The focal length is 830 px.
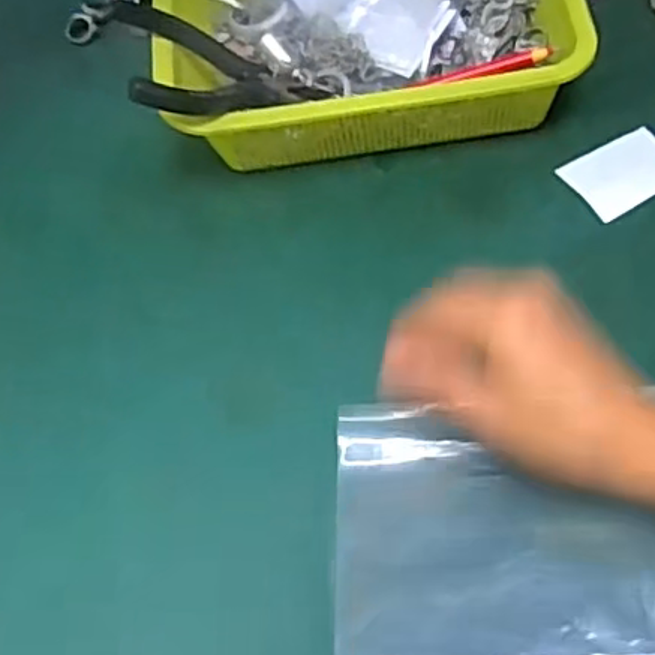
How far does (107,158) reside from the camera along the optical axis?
608 millimetres

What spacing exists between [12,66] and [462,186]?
366mm

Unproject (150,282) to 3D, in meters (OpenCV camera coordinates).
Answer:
(-0.105, -0.027, 0.534)

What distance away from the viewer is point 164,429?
1.599ft

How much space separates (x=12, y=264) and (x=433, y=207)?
0.887 feet

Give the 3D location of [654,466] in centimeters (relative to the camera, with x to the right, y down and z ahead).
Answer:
(12.8, 5.5, 31.1)

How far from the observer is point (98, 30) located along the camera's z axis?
67.4 cm

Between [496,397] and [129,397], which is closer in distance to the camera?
[496,397]

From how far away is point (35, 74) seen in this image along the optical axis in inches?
26.19

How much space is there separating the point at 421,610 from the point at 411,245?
21.5 centimetres

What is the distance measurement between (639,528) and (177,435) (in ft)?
0.843

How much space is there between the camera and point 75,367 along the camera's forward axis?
51.4 centimetres

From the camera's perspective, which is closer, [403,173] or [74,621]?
[74,621]

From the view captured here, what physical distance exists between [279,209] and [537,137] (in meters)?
0.183

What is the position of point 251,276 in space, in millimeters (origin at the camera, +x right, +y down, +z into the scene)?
(-43, -30, 518)

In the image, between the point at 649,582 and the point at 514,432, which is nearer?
the point at 514,432

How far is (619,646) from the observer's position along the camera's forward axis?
386 millimetres

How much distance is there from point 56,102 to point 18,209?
98 millimetres

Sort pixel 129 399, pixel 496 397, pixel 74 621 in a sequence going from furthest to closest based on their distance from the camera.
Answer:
pixel 129 399 → pixel 74 621 → pixel 496 397

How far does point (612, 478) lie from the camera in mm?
317

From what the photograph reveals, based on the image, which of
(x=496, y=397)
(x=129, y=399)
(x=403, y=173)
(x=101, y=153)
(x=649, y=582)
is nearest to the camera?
(x=496, y=397)

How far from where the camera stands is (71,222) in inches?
22.82

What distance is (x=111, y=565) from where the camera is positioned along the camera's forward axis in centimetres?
45.7
